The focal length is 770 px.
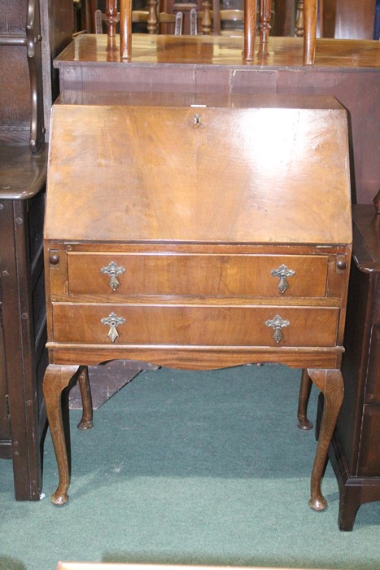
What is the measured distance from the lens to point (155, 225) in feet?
7.22

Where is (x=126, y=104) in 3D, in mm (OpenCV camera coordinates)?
(-189, -538, 2299)

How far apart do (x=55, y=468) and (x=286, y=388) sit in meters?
1.10

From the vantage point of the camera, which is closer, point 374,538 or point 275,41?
point 374,538

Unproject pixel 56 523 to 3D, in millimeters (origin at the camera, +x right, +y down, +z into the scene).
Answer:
(-429, 767, 2475)

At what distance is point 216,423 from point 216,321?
897mm

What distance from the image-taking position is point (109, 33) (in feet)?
9.68

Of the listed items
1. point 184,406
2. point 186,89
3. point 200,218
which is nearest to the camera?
point 200,218

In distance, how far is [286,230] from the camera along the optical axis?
2215mm

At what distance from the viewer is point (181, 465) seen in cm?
279

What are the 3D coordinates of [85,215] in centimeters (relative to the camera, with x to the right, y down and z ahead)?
(-30, -20, 220)

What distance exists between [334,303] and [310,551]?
78 centimetres

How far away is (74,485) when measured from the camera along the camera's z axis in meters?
2.67

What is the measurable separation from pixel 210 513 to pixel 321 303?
2.67ft

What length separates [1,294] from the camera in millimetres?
2359

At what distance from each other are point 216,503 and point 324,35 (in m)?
3.78

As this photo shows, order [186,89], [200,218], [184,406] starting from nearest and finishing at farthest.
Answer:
[200,218]
[186,89]
[184,406]

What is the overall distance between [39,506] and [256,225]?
119 centimetres

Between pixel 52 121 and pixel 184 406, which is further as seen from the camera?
pixel 184 406

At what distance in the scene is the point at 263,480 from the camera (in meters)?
2.72

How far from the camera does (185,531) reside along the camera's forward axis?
245 centimetres

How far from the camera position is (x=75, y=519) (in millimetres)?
2500

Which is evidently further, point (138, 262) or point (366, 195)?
point (366, 195)
